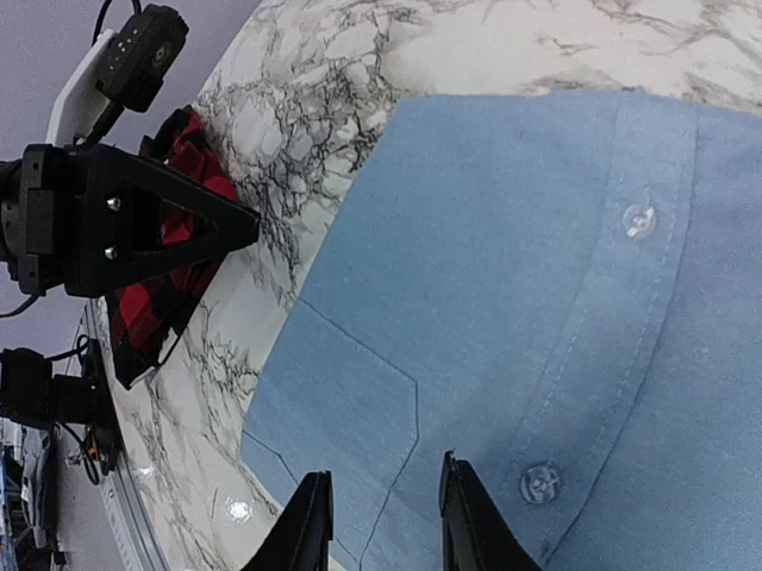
**Question:** In the photo, does the plaid shirt near [155, 306] lie right or left of the blue shirt near [530, 300]?
**Answer:** left

**Question:** Quick question: up or down in the image to get the gripper closer to the blue shirt near [530, 300]?
**Answer:** up

**Question:** If the plaid shirt near [155, 306] were pushed to the blue shirt near [530, 300], would it move closer to the viewer or farther from the viewer?
**Answer:** closer

